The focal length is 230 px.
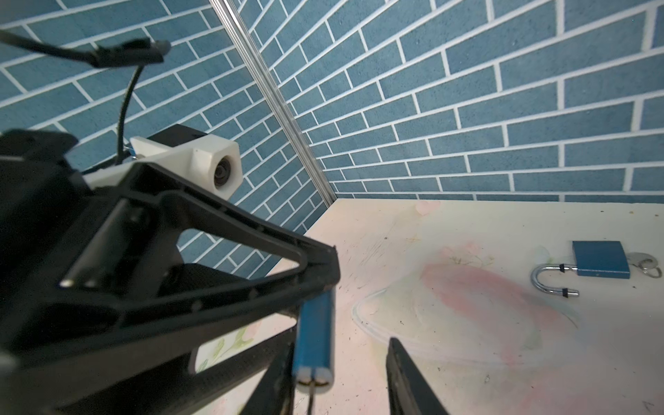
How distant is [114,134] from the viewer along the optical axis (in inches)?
17.48

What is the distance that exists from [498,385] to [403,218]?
31.7 cm

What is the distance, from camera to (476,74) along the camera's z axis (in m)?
0.335

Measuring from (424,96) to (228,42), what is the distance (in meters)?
0.489

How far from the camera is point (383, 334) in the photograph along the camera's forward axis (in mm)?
334

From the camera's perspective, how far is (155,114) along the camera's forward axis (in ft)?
1.583

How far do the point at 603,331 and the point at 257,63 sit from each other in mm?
756

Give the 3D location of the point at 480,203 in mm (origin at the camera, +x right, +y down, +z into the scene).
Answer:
(265, -24, 436)

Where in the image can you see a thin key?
(311,396)

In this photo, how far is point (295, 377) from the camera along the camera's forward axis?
8.1cm

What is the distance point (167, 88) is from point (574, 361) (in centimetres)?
75.0

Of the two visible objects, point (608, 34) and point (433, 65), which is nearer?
point (608, 34)

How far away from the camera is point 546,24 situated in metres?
0.266

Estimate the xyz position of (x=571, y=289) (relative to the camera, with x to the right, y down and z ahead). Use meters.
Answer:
(0.267, 0.076, 0.267)

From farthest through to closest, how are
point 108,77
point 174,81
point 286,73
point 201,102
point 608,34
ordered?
point 286,73 → point 201,102 → point 174,81 → point 108,77 → point 608,34

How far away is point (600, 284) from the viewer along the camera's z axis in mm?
258

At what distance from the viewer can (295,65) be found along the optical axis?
541mm

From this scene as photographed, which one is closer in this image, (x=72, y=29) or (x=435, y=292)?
(x=435, y=292)
